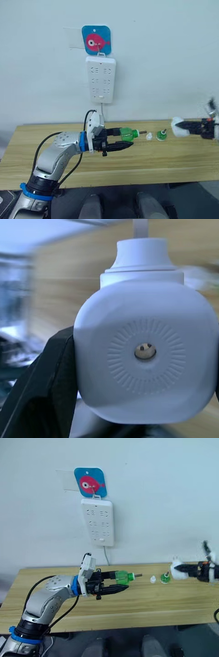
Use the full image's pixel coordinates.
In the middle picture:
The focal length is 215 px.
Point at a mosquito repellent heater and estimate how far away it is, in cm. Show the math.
Position in the image: (146, 350)
Opposite edges: (78, 313), (214, 313)
Span in the image = 214 − 78 = 136 px
True span ≈ 5.2 cm
Depth = focal length × true span / span in the image = 215 × 5.2 / 136 = 8.2 cm
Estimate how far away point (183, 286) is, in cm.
8.1
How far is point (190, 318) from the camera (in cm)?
7.8
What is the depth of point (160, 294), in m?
0.08
